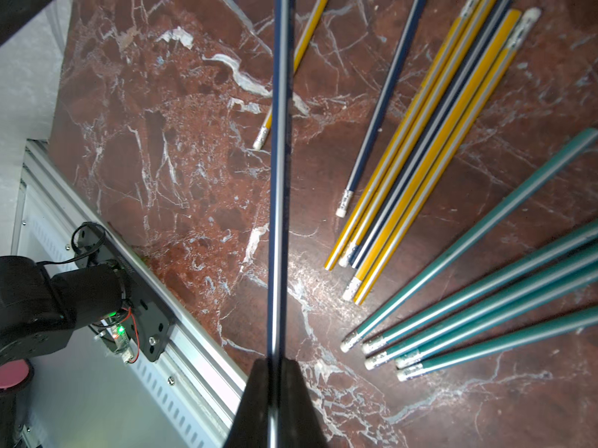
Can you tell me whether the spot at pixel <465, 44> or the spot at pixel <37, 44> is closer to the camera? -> The spot at pixel <465, 44>.
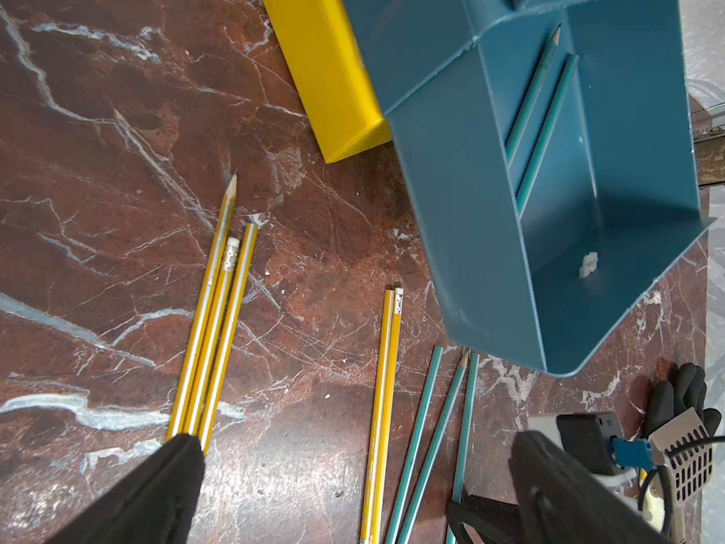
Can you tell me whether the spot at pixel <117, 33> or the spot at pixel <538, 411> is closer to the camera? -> The spot at pixel <117, 33>.
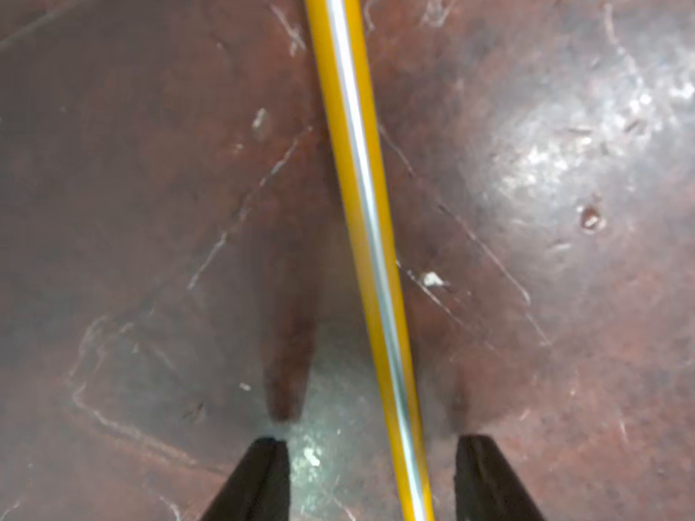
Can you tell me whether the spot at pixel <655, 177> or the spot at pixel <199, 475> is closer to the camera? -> The spot at pixel <655, 177>.
